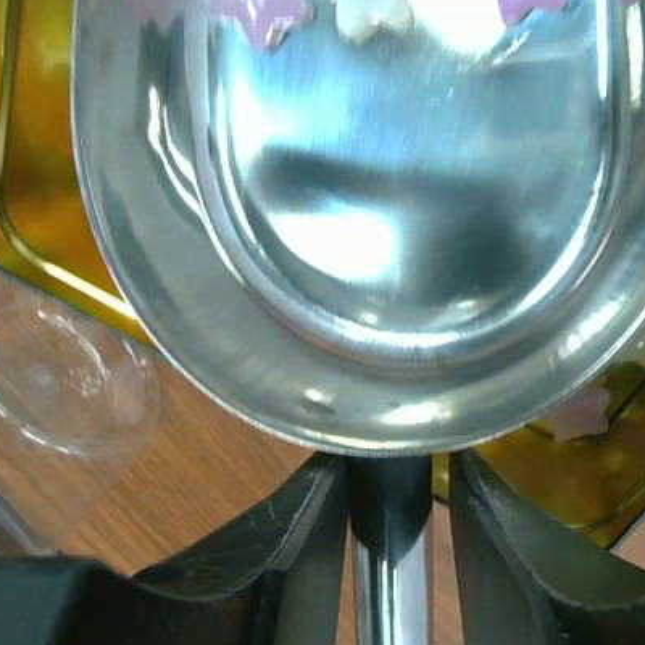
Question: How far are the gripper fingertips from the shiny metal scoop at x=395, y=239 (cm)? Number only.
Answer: 5.2

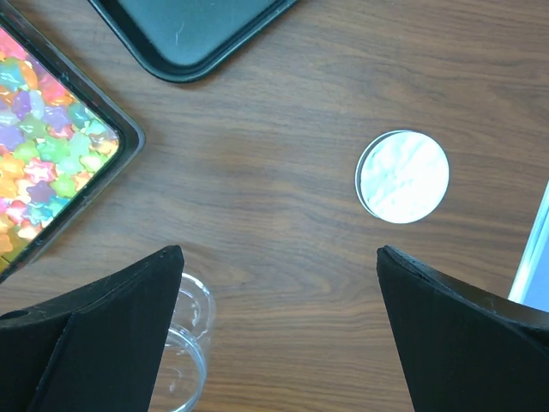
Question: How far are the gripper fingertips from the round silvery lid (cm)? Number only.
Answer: 20.1

